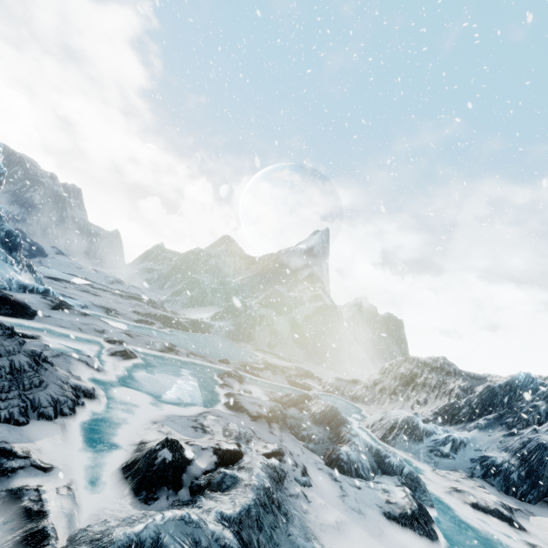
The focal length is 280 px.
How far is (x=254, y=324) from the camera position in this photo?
132 feet

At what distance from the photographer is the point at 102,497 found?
147 inches

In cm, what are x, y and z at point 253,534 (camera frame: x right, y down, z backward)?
(-26, 332, -349)

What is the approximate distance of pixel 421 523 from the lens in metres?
5.51

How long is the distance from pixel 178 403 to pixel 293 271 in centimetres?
5830

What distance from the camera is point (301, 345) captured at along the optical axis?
1629 inches

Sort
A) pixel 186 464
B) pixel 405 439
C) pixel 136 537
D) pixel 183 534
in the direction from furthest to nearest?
pixel 405 439 > pixel 186 464 > pixel 183 534 > pixel 136 537

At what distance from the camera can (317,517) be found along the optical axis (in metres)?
4.77

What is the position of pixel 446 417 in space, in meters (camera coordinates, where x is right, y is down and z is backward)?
(8.98, 7.55, -14.43)

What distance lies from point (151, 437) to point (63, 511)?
227 cm

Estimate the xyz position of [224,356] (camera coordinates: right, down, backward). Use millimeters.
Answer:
(-3898, 6612, -21981)

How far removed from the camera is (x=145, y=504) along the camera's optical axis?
3.63 metres

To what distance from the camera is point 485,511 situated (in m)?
7.69

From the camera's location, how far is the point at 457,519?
283 inches

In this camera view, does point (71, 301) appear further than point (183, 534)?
Yes

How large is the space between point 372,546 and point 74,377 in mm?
6952

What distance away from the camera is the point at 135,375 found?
9.63 metres

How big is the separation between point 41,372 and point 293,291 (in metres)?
50.8

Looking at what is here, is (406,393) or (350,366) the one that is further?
(350,366)

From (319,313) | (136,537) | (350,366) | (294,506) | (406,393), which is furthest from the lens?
(319,313)

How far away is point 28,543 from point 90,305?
19.7m

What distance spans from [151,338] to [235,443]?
1016 centimetres

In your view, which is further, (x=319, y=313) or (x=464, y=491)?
(x=319, y=313)
